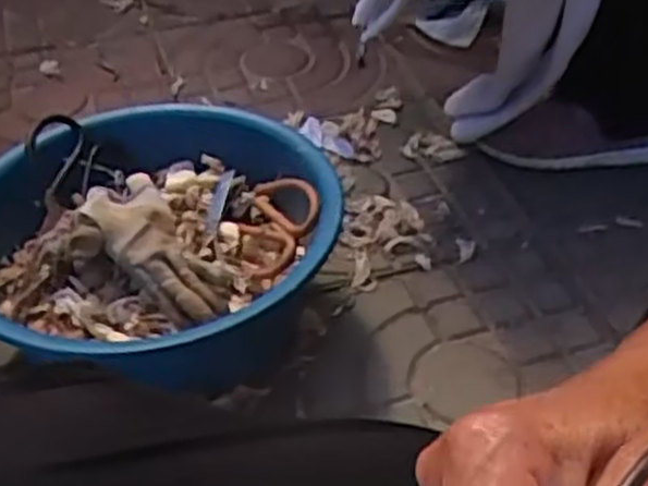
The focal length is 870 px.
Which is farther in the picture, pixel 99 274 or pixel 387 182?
pixel 387 182

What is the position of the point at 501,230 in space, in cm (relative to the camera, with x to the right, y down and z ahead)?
(17.8, -1.3, 87.3)

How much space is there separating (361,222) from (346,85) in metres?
0.225

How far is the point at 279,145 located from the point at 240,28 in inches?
15.44

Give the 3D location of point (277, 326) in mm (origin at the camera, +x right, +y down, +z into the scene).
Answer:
(-41, 73, 767)

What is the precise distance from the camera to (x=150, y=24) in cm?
117.4

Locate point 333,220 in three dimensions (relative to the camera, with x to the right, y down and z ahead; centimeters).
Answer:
(0.8, -1.8, 69.4)

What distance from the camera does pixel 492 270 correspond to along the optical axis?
840mm

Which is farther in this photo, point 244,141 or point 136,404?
point 244,141

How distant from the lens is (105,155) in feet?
2.748

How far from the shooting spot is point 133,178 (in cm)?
84.6

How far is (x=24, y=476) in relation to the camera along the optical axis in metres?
0.275

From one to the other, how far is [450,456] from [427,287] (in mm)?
614

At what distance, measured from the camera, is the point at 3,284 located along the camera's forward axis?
0.753 metres

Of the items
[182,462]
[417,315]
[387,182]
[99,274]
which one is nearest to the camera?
[182,462]

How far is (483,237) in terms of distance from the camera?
872 mm

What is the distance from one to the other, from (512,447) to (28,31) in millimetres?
1152

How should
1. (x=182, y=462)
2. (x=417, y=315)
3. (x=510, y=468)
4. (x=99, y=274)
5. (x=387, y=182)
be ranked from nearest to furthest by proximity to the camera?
(x=510, y=468) → (x=182, y=462) → (x=99, y=274) → (x=417, y=315) → (x=387, y=182)

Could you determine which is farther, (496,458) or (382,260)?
(382,260)

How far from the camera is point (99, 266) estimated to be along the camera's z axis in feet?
2.373

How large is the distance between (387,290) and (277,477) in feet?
1.777

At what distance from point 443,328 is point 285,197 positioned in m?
0.186

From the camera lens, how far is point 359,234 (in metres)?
0.875
